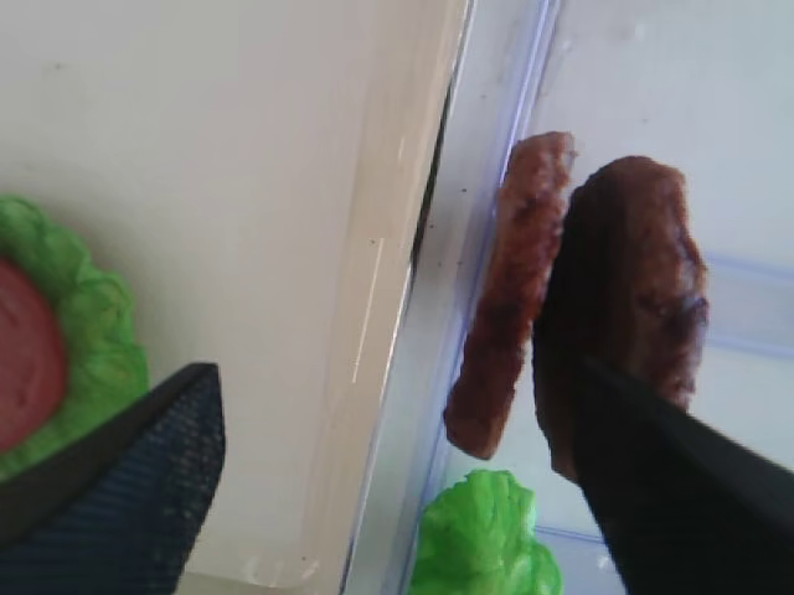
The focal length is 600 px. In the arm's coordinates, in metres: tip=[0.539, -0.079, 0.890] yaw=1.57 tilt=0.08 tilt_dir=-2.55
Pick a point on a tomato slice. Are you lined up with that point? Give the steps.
Tomato slice: pixel (34, 372)
Spot straight below the gripper: (409, 259)
Error right in the picture ≈ -0.124 m
Error up in the picture ≈ -0.032 m
Picture right, in the arm's axes = (cos(yaw), sin(yaw)) = (cos(1.57), sin(1.57)) = (0.001, 1.000)
Picture up, in the arm's axes = (-sin(yaw), cos(yaw)) = (-1.000, 0.001)
Move = error right * picture right + error up * picture up = -0.124 * (0.001, 1.000) + (-0.032) * (-1.000, 0.001) = (0.032, -0.124) m
Goal = tip + move = (0.539, -0.079) + (0.032, -0.124) = (0.571, -0.203) m
Length of the move = sqrt(0.032^2 + (-0.124)^2) = 0.128 m
Lined up (within 0.02 m)? 0.128 >= 0.02, so no
